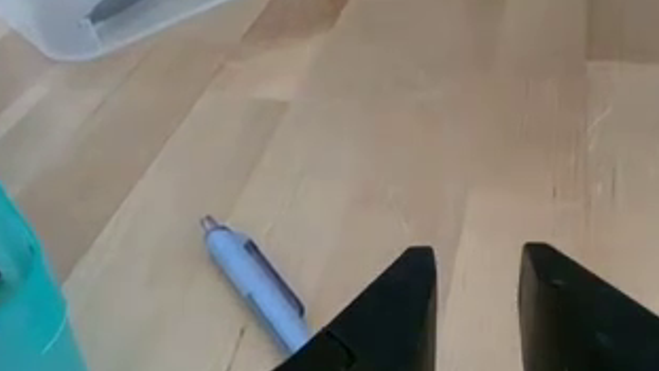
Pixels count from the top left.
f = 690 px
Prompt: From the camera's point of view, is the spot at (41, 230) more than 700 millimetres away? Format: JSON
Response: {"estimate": false}

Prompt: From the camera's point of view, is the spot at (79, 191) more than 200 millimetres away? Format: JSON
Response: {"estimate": true}

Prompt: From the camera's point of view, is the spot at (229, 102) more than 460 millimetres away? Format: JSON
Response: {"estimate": false}

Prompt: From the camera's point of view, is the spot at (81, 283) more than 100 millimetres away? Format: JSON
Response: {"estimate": true}

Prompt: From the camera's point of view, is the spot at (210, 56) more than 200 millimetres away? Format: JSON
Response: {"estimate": true}

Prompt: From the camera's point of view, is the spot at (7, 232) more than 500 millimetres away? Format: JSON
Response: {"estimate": false}

